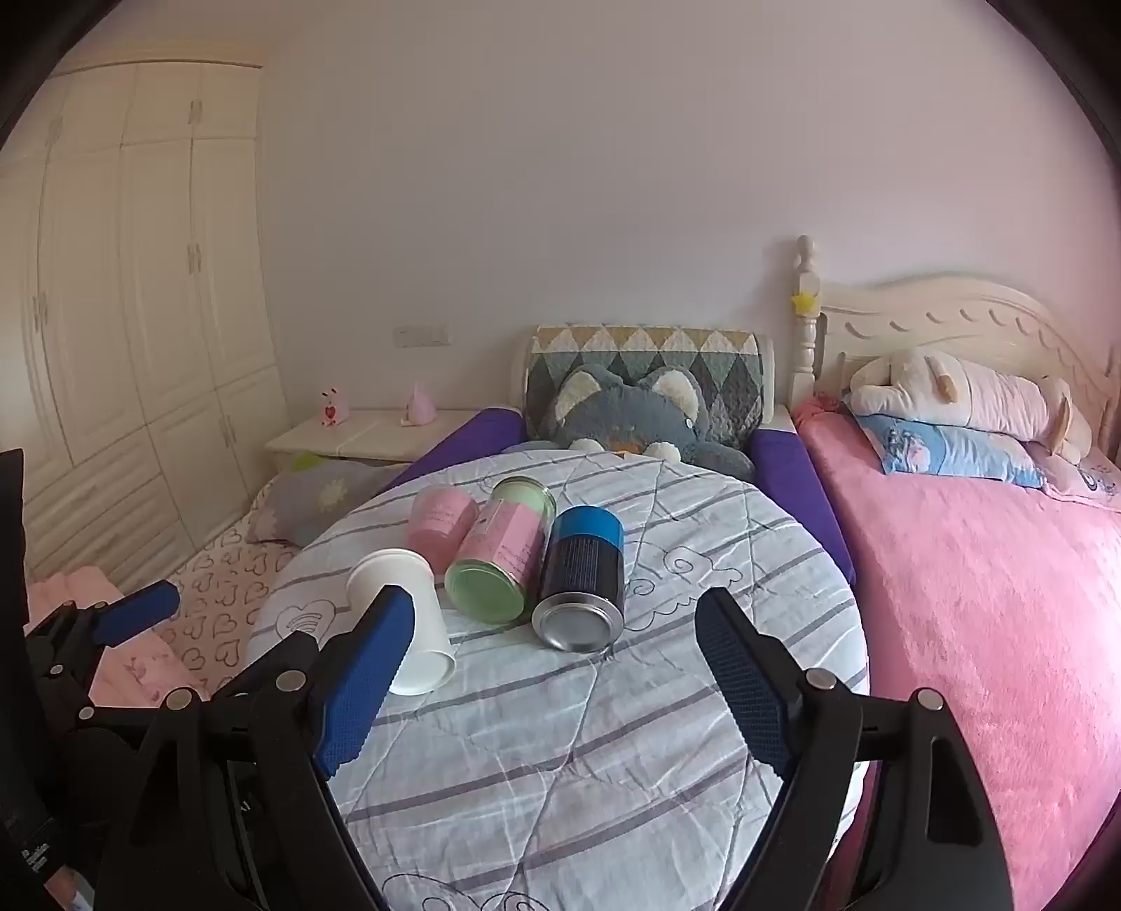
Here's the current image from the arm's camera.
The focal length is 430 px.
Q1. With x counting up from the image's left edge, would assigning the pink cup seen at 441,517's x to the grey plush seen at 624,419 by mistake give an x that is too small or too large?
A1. too small

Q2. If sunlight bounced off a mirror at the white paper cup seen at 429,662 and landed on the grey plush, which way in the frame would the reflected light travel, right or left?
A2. right

